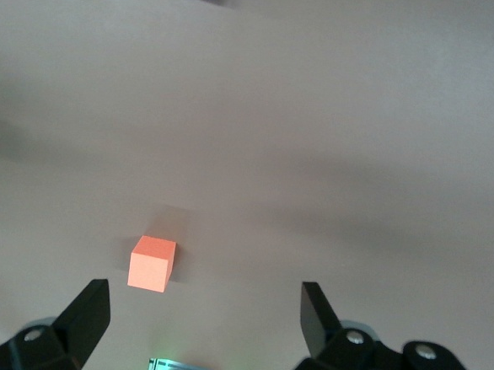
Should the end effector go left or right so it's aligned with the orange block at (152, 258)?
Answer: left
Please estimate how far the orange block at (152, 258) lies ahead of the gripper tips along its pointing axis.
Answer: roughly 345 mm
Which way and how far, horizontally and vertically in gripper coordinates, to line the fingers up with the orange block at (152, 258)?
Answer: left 110 mm / down 123 mm
